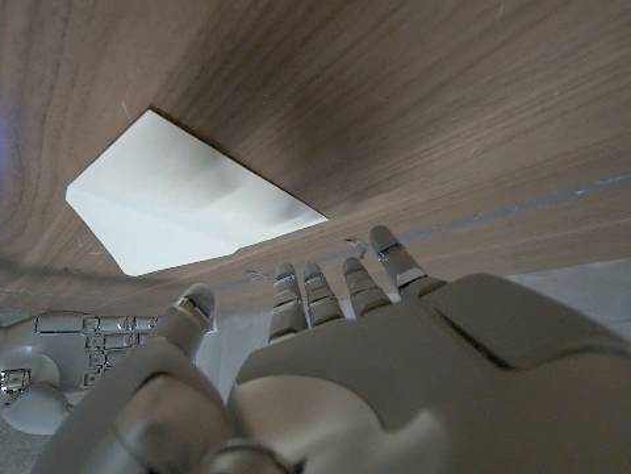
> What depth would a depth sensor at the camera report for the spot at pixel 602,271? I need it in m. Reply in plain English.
The camera is 0.404 meters from the spot at pixel 602,271.
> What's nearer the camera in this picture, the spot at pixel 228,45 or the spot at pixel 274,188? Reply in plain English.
The spot at pixel 228,45, by the look of it.
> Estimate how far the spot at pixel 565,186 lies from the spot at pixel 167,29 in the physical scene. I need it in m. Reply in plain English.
The distance is about 0.256 meters.
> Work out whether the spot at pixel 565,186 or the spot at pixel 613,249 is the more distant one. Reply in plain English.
The spot at pixel 613,249 is the more distant one.
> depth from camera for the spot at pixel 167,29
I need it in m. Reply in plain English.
Close to 0.092 meters.
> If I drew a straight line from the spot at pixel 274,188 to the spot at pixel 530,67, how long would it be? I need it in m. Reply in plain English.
Looks like 0.129 meters.
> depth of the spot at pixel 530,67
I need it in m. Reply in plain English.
I'd say 0.128 meters.
